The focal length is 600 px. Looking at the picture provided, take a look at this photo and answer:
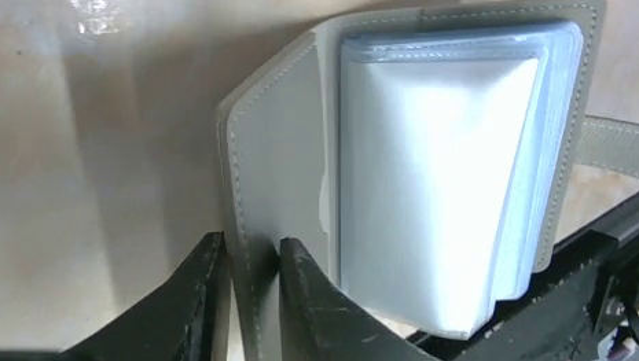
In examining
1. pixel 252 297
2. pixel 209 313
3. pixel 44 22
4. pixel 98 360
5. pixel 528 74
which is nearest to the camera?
pixel 98 360

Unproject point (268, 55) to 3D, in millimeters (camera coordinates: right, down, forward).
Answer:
(-14, -34, 161)

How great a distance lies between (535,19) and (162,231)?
119 millimetres

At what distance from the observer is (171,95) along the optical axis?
0.14 metres

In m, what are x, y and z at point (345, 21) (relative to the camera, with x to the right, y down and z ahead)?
(0.007, -0.046, 0.172)

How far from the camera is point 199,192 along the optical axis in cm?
16.2

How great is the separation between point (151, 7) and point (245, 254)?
0.199ft

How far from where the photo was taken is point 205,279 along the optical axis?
0.11 meters

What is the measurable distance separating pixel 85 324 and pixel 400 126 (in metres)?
0.10

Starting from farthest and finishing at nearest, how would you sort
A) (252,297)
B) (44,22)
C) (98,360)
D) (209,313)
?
1. (252,297)
2. (44,22)
3. (209,313)
4. (98,360)

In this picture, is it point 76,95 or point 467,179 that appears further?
point 467,179

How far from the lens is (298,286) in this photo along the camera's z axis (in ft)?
0.35

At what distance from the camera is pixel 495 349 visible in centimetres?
35.0

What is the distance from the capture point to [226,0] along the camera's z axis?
0.15 metres

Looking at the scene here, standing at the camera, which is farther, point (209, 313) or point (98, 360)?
point (209, 313)

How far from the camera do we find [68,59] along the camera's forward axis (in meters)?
0.12

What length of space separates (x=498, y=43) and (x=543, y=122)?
2.8 centimetres

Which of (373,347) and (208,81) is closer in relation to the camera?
(373,347)

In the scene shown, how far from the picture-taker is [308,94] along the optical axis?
165mm

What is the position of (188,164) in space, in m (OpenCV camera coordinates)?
(-0.035, -0.004, 0.156)

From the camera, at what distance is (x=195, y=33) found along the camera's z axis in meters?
0.14

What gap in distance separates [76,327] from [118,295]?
0.53 inches

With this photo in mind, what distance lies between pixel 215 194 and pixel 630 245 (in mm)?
355
